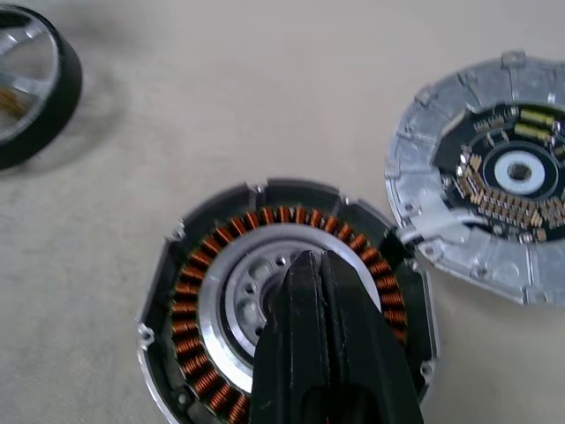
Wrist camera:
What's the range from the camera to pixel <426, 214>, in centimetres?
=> 10.6 cm
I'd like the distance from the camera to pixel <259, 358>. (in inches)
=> 2.5 in
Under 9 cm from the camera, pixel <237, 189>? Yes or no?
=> no
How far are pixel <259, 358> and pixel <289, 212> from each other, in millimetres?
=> 59 mm
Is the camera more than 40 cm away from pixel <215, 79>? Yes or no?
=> no
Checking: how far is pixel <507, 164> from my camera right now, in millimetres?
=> 108 mm
